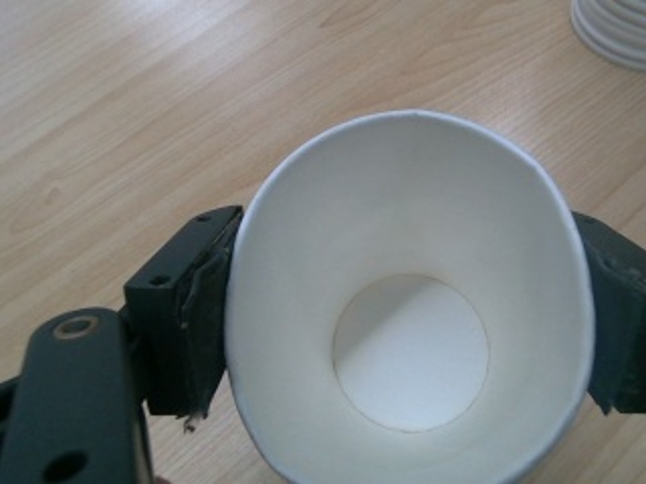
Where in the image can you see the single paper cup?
(410,303)

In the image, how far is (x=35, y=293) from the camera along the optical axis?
0.197 m

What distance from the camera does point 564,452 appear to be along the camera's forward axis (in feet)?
0.418

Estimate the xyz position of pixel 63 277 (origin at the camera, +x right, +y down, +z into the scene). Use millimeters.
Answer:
(-110, 15, 197)

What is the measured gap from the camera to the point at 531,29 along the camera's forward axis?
0.641 ft

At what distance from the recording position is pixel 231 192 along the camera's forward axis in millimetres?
196

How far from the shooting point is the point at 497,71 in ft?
0.624

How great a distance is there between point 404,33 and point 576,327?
17.9cm

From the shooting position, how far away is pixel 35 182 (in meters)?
0.224

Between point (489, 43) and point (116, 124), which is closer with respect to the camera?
point (489, 43)

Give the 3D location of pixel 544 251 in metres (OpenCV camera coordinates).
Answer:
(0.046, 0.002, 0.087)

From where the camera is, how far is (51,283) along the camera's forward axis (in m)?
0.197

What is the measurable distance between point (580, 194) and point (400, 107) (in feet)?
0.279

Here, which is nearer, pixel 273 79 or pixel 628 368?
pixel 628 368

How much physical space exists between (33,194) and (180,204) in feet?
0.257

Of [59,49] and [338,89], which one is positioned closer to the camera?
[338,89]

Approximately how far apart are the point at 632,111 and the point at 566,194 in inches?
1.93

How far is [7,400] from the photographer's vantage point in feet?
0.217
